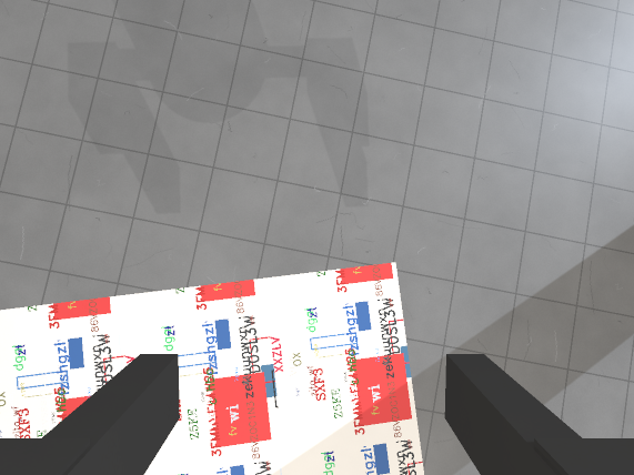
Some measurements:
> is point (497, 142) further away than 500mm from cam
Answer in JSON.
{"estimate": false}
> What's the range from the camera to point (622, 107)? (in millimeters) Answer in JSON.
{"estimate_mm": 320}
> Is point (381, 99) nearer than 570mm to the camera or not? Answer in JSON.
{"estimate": true}
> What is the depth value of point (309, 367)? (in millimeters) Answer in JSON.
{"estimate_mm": 287}
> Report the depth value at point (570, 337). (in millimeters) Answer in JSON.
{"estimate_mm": 302}
